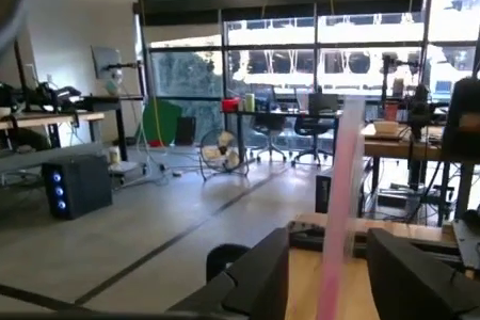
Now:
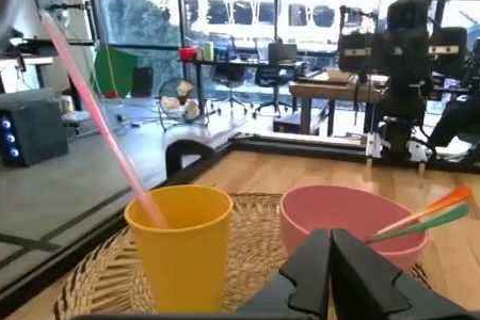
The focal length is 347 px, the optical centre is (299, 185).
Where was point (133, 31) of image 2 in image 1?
[180, 82]
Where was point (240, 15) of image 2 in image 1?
[279, 64]
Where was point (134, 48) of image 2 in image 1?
[180, 99]
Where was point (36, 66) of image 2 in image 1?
[89, 121]
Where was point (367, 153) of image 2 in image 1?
[464, 260]
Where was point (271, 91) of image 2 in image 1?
[310, 138]
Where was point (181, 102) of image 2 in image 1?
[222, 152]
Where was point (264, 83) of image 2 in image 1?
[303, 132]
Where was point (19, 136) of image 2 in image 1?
[68, 189]
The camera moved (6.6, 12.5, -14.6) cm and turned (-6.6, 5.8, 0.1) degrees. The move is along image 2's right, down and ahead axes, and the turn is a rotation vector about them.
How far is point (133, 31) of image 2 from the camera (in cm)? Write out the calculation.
In image 1: (180, 82)
Lens distortion: small
Corrected for the turn = (180, 82) rotated by (6.6, -5.8, -0.1) degrees = (133, 31)
Shift in x = 133 - 133 = 0 px, too small to triangulate
Depth: about 474.7 cm
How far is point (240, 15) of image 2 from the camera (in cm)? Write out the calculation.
In image 1: (279, 64)
Lens distortion: small
Corrected for the turn = (279, 64) rotated by (6.6, -5.8, -0.1) degrees = (241, 15)
Shift in x = 241 - 240 = 1 px, too small to triangulate
Depth: about 445.9 cm
